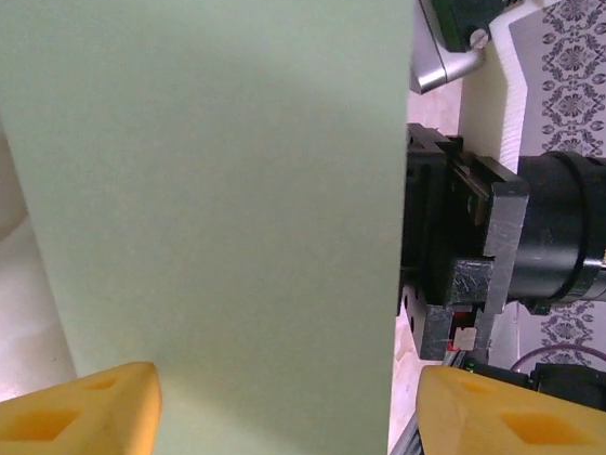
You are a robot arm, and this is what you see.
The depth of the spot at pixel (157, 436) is 4.1 in.
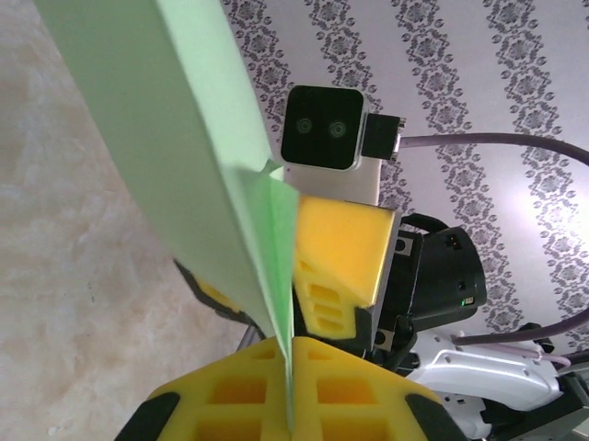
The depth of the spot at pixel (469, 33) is 23.3 in.
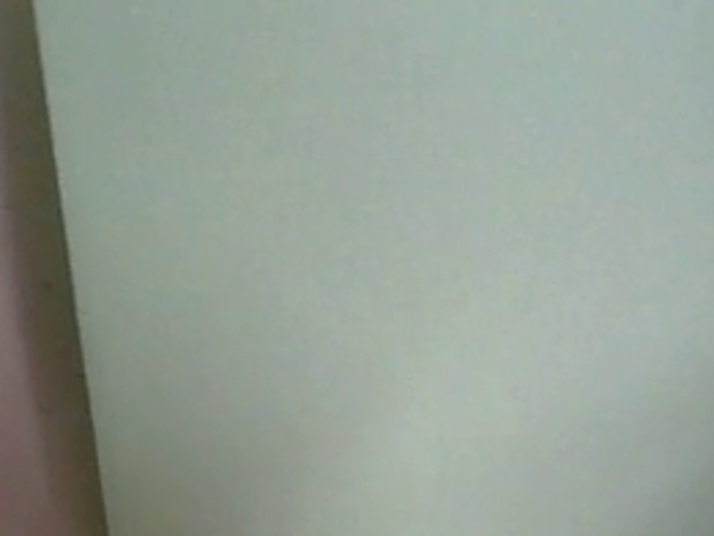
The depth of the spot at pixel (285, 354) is 3.1 in.
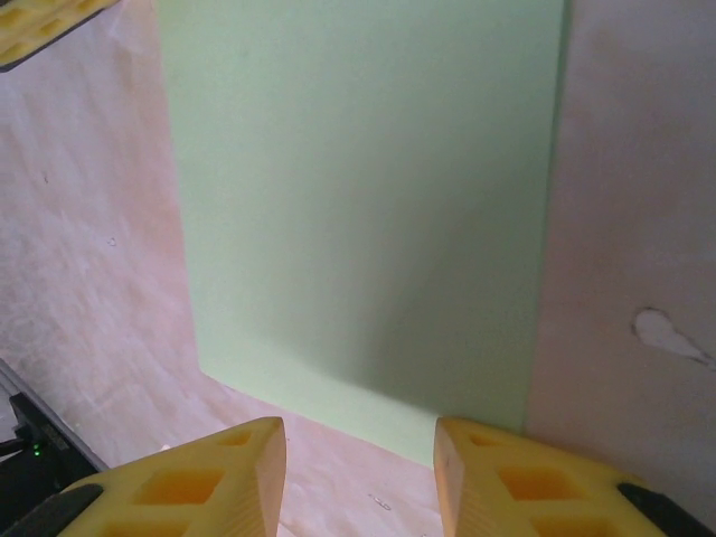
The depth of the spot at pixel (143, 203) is 5.7 in.
